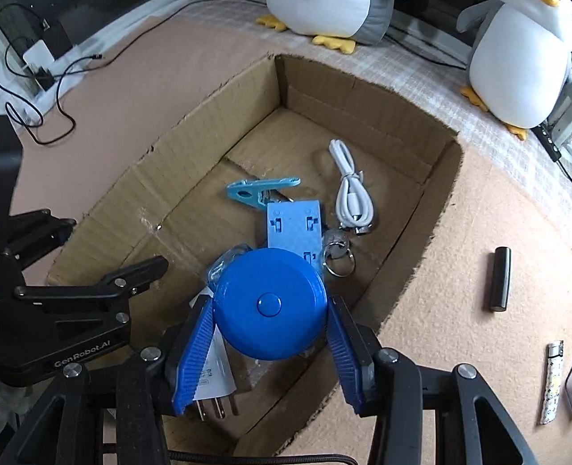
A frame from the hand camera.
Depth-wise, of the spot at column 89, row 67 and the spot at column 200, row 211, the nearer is the spot at column 200, row 211.
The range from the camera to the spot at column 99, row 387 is 57mm.
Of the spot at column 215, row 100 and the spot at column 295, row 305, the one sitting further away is the spot at column 215, row 100.
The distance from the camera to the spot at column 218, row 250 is 198mm.
